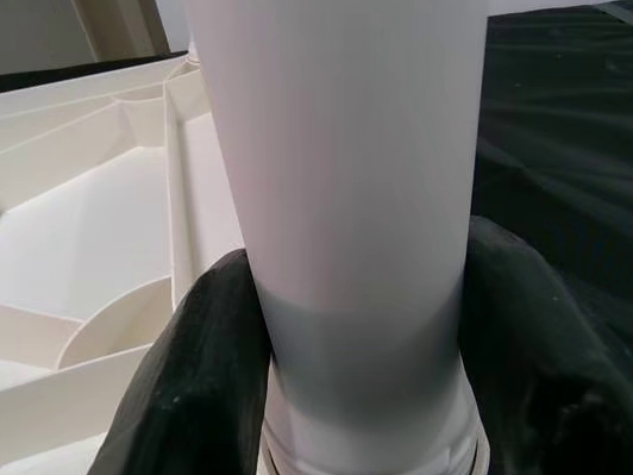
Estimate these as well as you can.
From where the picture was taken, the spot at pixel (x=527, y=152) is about 0.300 m away.
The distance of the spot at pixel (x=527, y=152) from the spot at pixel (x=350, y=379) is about 0.269 m.
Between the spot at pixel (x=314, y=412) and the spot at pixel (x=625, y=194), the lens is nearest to the spot at pixel (x=314, y=412).
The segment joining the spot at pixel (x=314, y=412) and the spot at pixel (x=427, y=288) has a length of 0.031 m.
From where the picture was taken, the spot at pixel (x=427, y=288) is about 0.068 m away.
